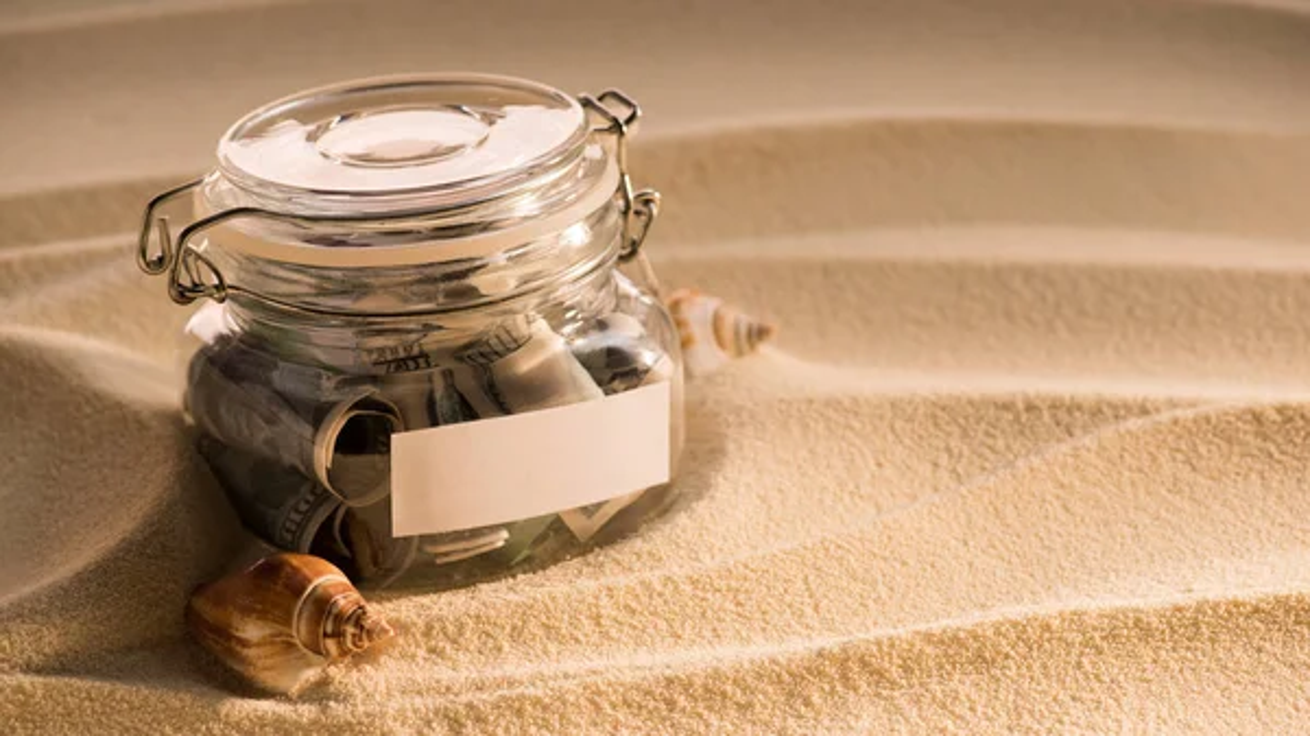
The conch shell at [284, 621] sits 57.7 cm from the camera.
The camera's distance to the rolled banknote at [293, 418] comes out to 60.6 cm.
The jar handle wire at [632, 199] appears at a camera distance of 65.5 cm.
